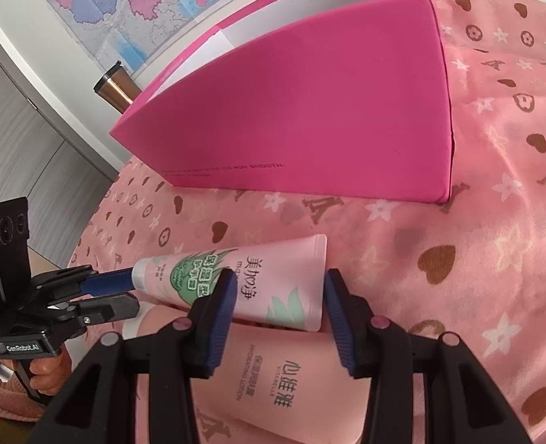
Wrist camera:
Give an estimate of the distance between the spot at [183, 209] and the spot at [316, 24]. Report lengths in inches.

~8.6 inches

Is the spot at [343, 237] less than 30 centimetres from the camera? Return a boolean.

true

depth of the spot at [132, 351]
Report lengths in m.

Maybe 0.067 metres.

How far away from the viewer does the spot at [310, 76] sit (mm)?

Maybe 81 millimetres.

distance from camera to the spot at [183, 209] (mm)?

It's about 245 millimetres away.

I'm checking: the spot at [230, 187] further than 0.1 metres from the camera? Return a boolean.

true

